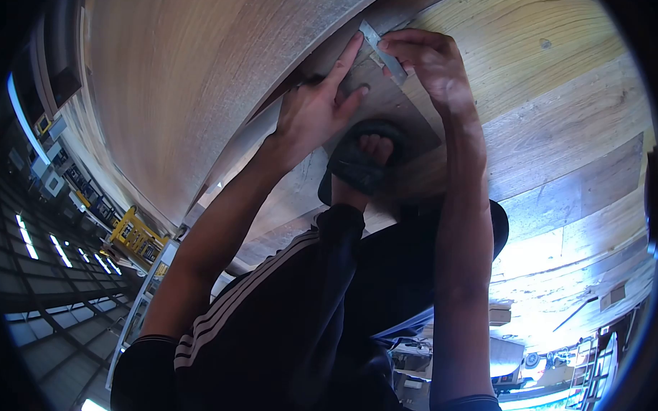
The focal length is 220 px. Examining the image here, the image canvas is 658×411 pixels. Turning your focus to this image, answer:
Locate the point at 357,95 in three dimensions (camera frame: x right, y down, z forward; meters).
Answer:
(0.044, -0.166, 0.303)

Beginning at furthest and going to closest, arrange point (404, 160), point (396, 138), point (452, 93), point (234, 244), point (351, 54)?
point (404, 160) → point (396, 138) → point (234, 244) → point (351, 54) → point (452, 93)

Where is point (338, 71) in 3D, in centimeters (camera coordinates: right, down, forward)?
(1.3, -17.4, 25.0)

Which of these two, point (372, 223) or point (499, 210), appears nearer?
point (499, 210)

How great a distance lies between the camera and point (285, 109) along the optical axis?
293 millimetres

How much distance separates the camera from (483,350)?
180mm

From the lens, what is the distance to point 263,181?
0.31 metres

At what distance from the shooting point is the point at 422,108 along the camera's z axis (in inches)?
12.57

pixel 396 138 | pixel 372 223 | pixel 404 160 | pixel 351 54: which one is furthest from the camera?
pixel 372 223

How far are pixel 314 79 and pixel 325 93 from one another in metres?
0.08

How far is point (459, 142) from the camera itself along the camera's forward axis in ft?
0.74

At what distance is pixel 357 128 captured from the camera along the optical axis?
0.38 meters

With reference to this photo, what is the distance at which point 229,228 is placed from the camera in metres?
0.30

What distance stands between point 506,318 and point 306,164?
1324mm

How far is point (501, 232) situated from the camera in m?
0.34

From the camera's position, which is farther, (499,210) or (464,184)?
(499,210)

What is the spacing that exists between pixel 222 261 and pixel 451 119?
375 mm

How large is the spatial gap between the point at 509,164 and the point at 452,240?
0.23 meters

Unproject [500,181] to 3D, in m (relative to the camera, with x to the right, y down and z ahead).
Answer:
(0.356, -0.049, 0.355)

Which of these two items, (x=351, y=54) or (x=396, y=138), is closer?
(x=351, y=54)

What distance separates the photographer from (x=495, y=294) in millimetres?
754

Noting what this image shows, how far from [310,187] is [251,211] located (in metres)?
0.28

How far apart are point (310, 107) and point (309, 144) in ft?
0.18
